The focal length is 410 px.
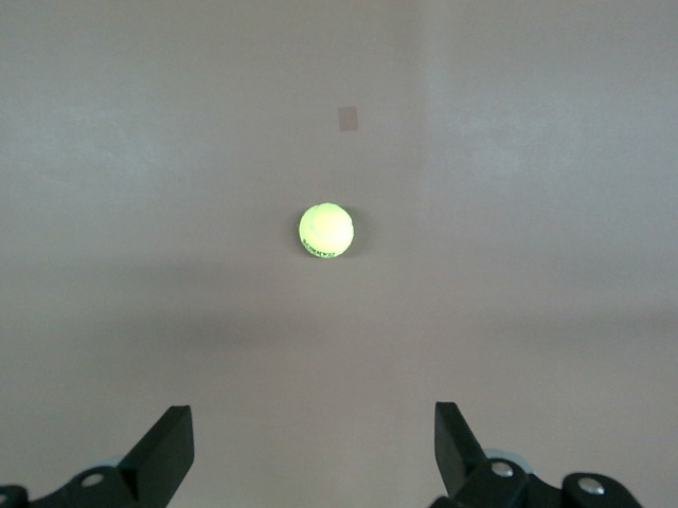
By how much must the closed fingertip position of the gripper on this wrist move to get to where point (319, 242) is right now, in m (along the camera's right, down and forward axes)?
(-0.017, -0.081, 0.336)

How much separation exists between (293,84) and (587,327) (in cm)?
51.3

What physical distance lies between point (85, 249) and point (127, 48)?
269 mm

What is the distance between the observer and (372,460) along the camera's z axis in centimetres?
59.7

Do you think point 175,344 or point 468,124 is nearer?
point 468,124

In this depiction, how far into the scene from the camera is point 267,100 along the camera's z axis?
0.523m

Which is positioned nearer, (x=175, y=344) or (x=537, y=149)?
(x=537, y=149)

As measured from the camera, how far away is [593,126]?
1.719 feet

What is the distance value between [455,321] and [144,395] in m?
0.452

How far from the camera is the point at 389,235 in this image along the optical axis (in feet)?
1.799

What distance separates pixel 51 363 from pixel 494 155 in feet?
2.214

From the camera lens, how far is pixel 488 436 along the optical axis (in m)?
0.589

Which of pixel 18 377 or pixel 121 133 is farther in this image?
pixel 18 377

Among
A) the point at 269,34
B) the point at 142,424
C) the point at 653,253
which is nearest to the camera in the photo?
the point at 269,34

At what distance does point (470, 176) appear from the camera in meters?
0.535

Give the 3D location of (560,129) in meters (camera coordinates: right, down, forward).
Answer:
(0.282, -0.166, 0.525)

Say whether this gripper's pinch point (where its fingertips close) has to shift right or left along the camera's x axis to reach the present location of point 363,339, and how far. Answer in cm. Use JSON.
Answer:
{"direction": "right", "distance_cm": 4.0}

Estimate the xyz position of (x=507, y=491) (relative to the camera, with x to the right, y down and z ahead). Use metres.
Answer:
(0.039, 0.055, 0.096)

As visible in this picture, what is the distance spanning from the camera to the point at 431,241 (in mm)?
549

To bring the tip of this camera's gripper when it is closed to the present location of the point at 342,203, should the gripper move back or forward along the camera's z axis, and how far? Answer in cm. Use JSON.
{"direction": "forward", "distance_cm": 37.8}

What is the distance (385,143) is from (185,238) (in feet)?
0.961

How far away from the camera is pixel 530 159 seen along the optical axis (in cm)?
53.1

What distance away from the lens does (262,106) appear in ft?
1.721

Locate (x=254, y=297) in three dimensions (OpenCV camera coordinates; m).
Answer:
(-0.120, 0.054, 0.562)

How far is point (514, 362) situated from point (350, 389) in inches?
9.19

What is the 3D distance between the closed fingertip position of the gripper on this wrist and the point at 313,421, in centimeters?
45.9

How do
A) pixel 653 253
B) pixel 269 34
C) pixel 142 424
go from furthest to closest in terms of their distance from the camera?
pixel 142 424
pixel 653 253
pixel 269 34
